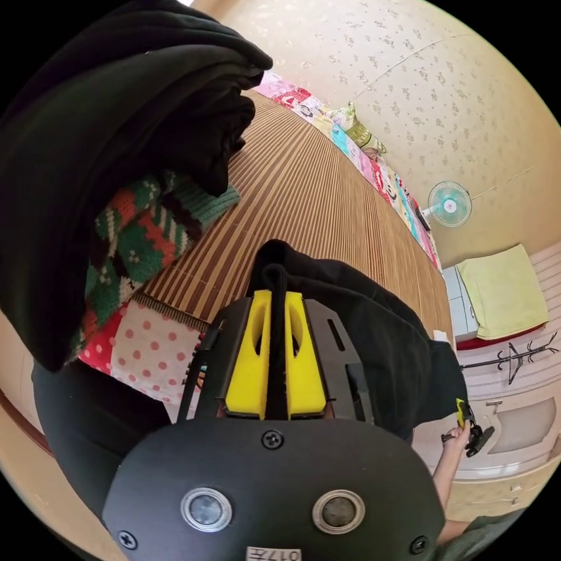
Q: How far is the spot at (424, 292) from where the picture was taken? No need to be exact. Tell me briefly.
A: About 78 cm from the camera.
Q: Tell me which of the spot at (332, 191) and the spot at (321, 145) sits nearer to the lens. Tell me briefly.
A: The spot at (332, 191) is nearer the lens.
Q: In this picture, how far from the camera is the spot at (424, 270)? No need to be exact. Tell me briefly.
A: 89 cm.
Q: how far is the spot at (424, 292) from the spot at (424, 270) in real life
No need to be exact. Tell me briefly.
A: Approximately 19 cm.
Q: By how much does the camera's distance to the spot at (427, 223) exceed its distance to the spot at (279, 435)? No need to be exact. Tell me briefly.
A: Estimated 133 cm.
